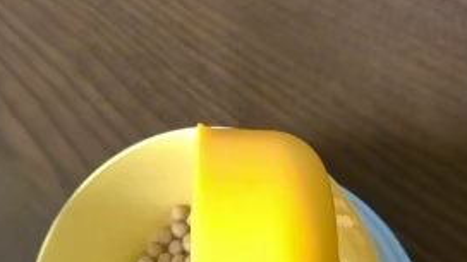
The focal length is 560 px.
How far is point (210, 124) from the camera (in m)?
0.286
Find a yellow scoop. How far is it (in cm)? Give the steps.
Pixel: (268, 249)
Endpoints: (193, 260), (337, 260)
Size in pixels = 337 − 193 = 144 px
True size ≈ 3.1 cm
Distance from the camera = focal length × true size ÷ size in pixels = 560 × 3.1 ÷ 144 = 12.1 cm
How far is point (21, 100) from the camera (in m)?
0.344
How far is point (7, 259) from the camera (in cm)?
31.5
